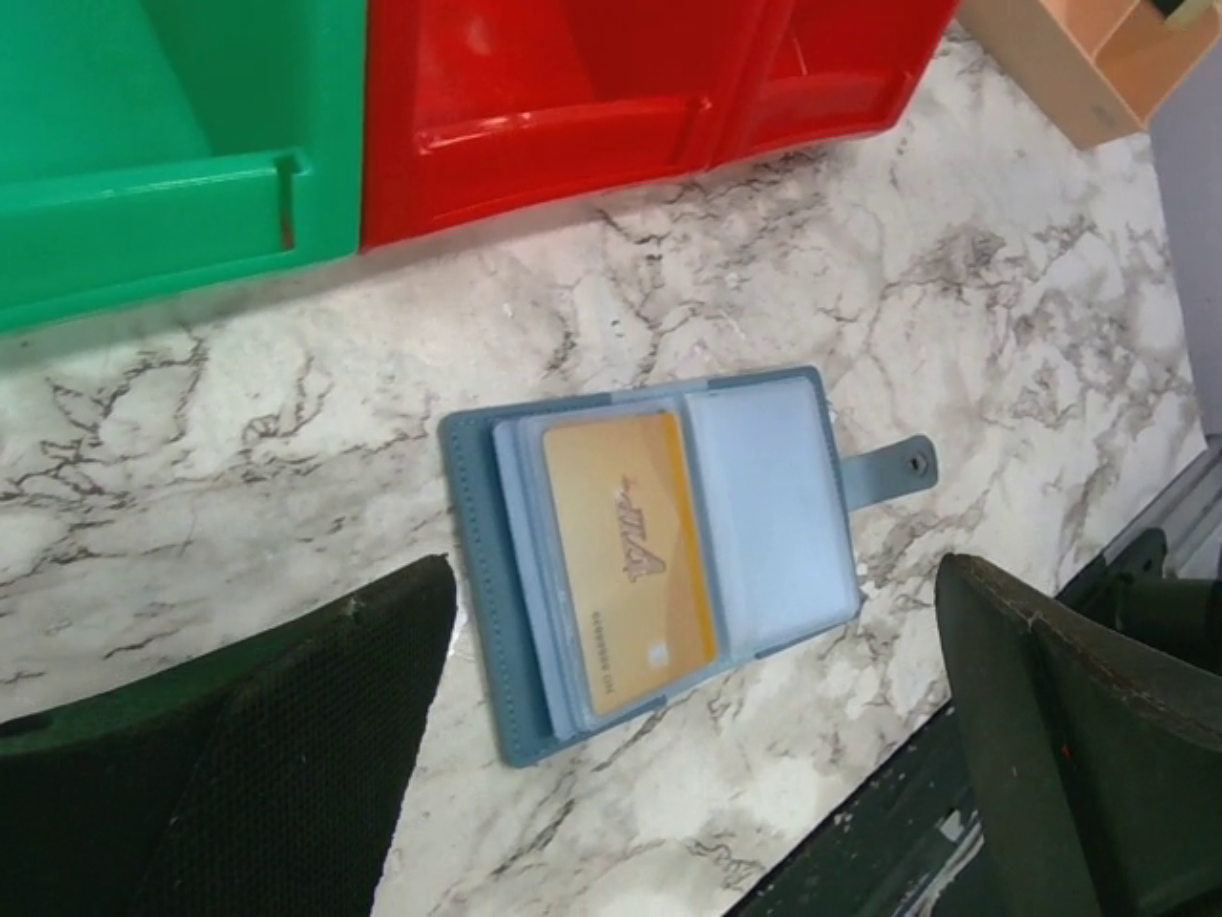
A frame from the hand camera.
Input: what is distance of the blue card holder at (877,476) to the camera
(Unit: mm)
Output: 341 mm
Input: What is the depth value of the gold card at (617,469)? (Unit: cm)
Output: 25.9 cm
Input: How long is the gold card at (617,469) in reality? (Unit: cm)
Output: 8.6 cm
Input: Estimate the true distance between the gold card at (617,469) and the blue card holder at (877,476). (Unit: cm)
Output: 12.5 cm
